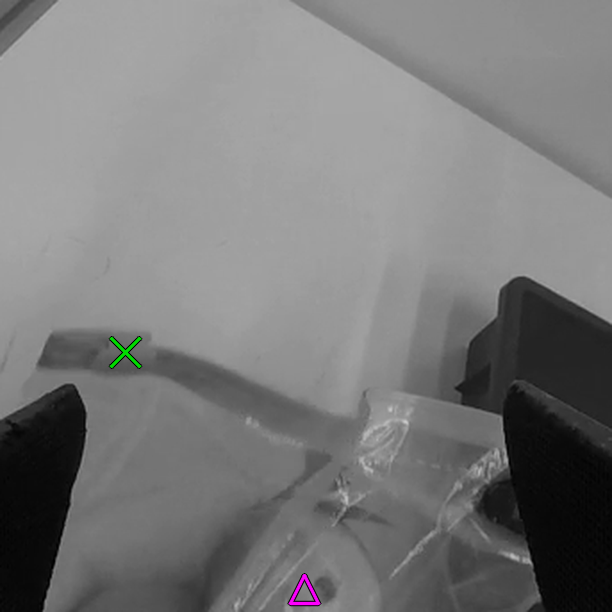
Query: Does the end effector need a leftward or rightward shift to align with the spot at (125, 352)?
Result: left
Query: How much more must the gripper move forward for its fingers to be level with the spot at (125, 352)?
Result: 17.4 centimeters
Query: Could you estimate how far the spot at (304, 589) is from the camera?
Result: 26.5 centimeters
